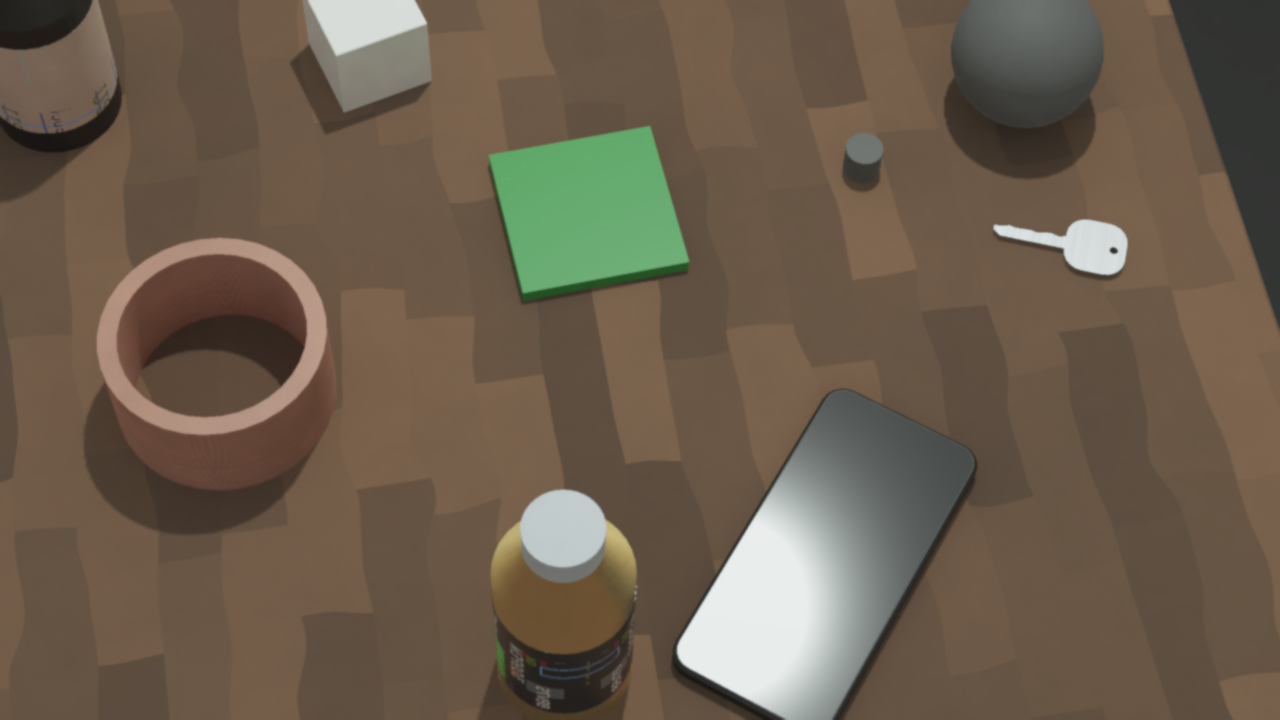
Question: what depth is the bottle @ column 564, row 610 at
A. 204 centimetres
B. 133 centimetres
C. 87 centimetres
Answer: C

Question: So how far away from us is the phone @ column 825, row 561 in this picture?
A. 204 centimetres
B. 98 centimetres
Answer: B

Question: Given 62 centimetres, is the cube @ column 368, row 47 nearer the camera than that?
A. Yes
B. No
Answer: B

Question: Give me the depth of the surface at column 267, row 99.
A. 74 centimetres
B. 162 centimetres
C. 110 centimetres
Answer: C

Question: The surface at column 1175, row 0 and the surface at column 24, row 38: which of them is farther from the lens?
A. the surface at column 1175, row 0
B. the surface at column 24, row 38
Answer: A

